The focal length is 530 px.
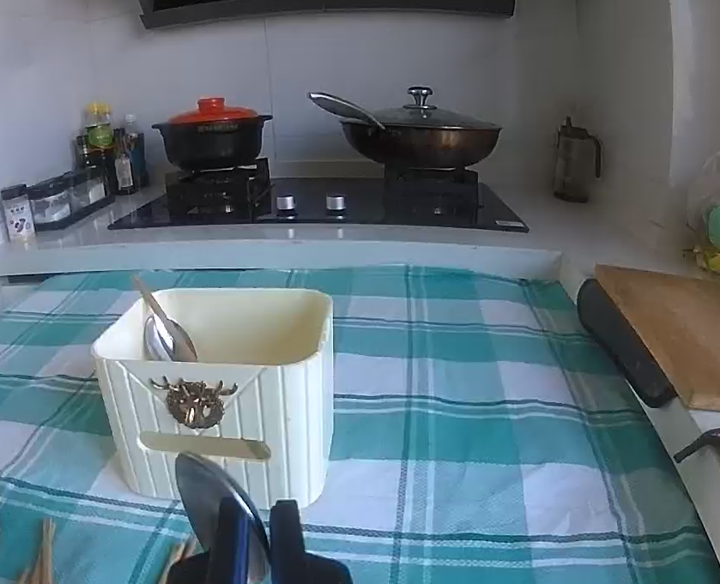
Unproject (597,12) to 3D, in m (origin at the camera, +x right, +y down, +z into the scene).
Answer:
(0.572, -0.652, 1.006)

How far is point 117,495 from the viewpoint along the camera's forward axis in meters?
0.359

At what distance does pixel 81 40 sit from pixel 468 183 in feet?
3.418

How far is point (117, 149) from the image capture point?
1.206 m

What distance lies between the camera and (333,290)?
749 mm

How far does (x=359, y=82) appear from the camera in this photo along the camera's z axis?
1.250 metres

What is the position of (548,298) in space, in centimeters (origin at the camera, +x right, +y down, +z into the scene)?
(28.0, 0.3, 74.6)

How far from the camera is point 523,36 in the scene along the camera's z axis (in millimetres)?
1175

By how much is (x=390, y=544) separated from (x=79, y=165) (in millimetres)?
1196

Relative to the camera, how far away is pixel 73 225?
3.127ft

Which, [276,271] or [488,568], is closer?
[488,568]

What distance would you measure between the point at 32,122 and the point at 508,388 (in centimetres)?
109.1

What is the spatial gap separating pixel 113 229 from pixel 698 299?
94.7cm

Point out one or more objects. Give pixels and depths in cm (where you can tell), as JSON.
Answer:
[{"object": "wooden board", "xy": [709, 341], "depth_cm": 46.3}, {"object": "steel spoon", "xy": [212, 490]}, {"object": "metal spoon", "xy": [170, 332], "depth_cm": 41.6}, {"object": "cream ribbed plastic holder", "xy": [216, 379], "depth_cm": 31.6}]

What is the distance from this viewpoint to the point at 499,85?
1.227 metres

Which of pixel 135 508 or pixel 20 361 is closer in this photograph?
pixel 135 508

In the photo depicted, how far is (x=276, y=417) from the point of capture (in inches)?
12.80

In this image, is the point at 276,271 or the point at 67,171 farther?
the point at 67,171
